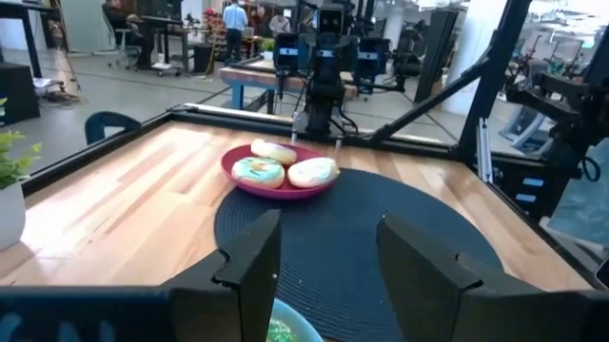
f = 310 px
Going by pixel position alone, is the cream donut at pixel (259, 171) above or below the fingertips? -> above
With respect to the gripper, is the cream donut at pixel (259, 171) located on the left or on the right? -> left
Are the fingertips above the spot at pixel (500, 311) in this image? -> yes
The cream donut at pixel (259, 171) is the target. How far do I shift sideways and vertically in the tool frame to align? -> left 8.7 cm / down 11.0 cm
